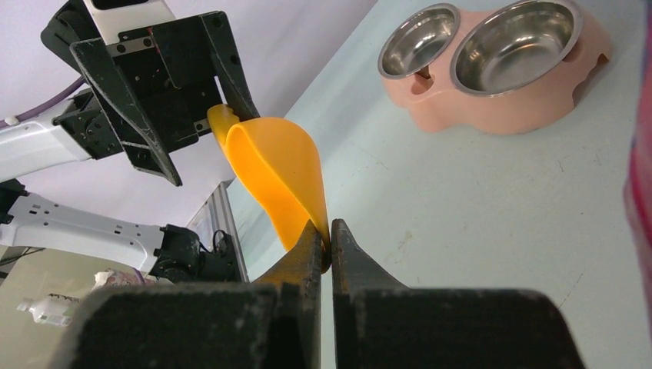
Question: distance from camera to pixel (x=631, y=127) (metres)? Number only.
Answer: 0.294

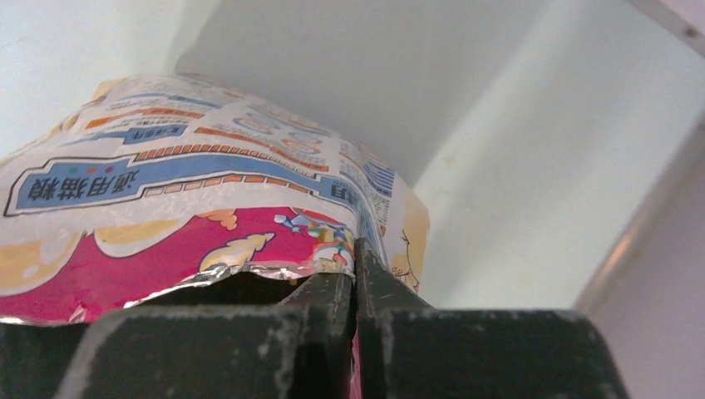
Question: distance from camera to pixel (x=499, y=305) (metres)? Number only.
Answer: 0.476

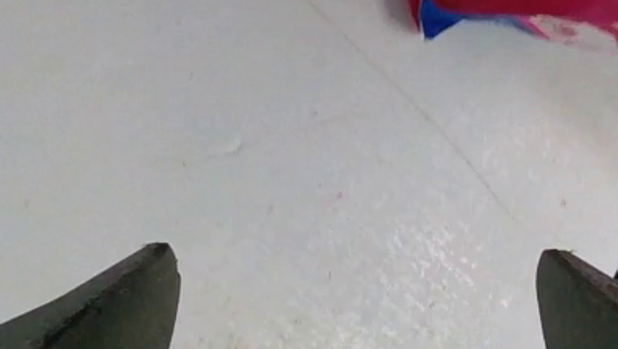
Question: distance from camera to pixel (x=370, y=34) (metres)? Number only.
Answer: 0.286

